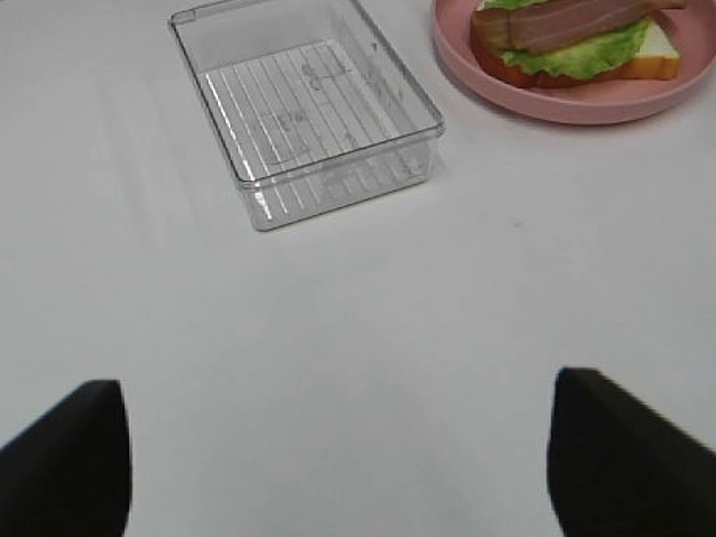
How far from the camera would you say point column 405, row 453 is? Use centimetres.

38.3

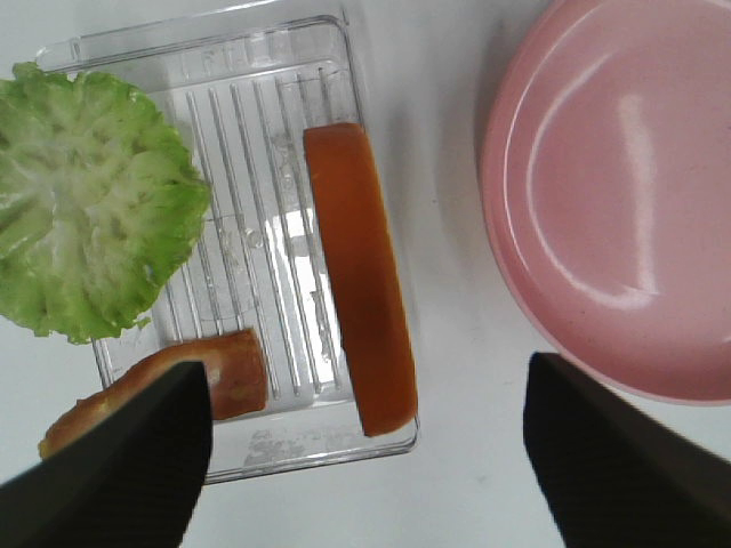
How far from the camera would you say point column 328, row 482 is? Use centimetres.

30.2

